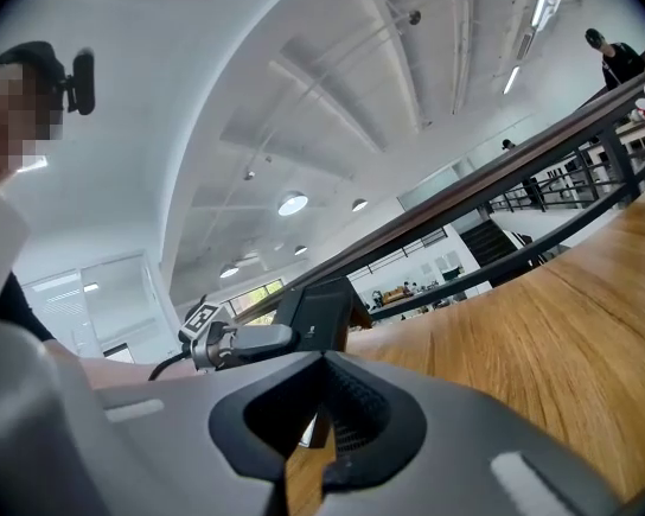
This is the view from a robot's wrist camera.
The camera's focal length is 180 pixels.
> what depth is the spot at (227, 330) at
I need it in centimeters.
20.7 centimeters
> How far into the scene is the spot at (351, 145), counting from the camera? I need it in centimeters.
476.1 centimeters
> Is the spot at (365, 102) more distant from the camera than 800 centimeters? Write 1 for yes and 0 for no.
0
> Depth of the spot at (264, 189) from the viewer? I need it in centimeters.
454.4 centimeters
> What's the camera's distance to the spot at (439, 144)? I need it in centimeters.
510.5 centimeters
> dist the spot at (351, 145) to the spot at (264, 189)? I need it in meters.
2.791 meters
